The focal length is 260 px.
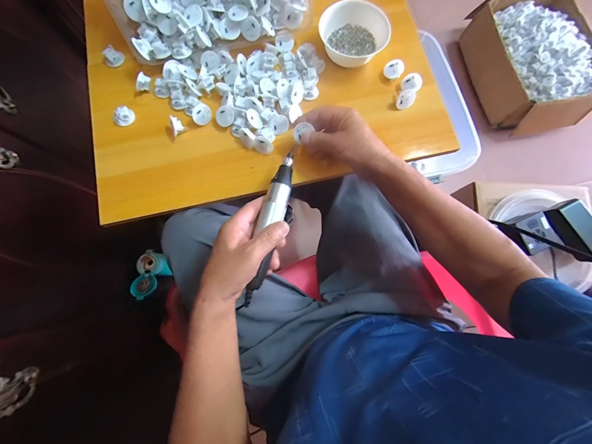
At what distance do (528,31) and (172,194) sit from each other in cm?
114.2

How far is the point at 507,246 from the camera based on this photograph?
1.072 feet

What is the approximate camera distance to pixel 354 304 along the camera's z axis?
0.45m

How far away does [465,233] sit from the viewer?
33.6 cm

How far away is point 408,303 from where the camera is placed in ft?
1.45

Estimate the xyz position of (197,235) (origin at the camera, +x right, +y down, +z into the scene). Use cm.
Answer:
(-15.0, 2.1, 39.7)

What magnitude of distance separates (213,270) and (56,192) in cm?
42.6

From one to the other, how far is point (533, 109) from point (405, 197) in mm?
832

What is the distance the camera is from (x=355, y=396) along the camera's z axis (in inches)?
11.05

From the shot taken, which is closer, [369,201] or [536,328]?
[536,328]

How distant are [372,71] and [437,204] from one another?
29.0 centimetres

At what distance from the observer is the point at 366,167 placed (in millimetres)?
364

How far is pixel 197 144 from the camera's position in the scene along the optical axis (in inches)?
17.16

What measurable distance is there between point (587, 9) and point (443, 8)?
2.417ft

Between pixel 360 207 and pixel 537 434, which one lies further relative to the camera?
pixel 360 207

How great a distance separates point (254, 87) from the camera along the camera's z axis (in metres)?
0.43

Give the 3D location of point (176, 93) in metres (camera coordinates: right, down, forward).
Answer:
(-0.197, -0.211, 0.431)

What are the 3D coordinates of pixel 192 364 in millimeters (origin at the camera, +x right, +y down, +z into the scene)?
(-111, 152, 280)

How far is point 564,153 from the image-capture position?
0.96 m

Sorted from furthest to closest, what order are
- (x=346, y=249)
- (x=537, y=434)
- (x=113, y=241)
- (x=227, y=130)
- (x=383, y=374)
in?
(x=113, y=241)
(x=346, y=249)
(x=227, y=130)
(x=383, y=374)
(x=537, y=434)

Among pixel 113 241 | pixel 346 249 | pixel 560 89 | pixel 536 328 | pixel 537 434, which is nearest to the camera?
pixel 537 434

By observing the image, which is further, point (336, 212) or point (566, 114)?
point (566, 114)

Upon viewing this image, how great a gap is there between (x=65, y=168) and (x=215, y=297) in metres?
0.48
